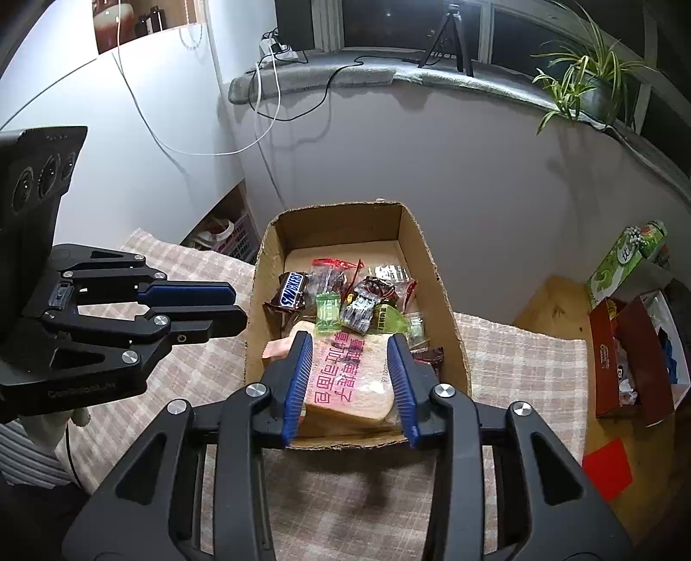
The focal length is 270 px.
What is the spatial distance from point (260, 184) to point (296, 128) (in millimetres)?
246

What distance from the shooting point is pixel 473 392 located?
0.734ft

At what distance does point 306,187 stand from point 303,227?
1.373 ft

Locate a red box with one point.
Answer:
(635, 358)

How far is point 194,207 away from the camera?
1.982 feet

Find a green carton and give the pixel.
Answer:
[622,258]

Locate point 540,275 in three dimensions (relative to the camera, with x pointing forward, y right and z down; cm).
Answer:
(62.1, 55.5, 0.8)

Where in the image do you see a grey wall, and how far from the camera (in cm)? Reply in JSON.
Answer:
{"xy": [475, 150], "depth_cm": 46.7}

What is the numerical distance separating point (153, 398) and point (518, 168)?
734 millimetres

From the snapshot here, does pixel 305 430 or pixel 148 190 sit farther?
pixel 148 190

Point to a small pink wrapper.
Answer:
[276,347]

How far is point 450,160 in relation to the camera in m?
0.508

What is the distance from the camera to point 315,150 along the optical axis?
2.005ft

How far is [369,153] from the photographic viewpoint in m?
0.570

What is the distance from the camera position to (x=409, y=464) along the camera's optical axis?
0.187m

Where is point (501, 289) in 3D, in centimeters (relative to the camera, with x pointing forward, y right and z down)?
(71.9, 47.3, 5.2)

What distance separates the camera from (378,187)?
632 millimetres

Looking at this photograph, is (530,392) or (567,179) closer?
(530,392)

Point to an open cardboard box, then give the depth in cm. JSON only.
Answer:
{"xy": [414, 242], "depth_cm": 29.3}

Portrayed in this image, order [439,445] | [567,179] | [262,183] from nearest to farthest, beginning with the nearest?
[439,445] → [567,179] → [262,183]

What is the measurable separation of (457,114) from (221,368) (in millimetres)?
574

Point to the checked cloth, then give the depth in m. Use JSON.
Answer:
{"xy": [518, 358], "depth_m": 0.239}

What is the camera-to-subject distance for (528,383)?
0.718ft
